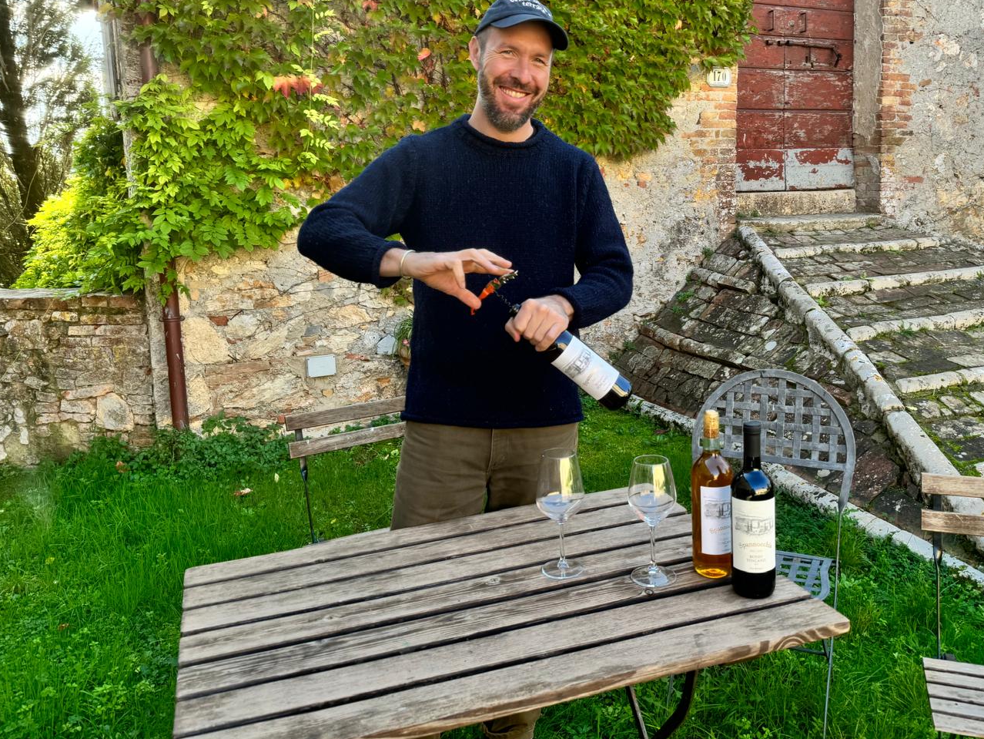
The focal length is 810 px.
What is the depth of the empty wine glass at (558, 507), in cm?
183.0
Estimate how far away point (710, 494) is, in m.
1.770
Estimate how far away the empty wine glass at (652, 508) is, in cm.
182.7
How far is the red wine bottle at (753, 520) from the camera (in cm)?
167.4
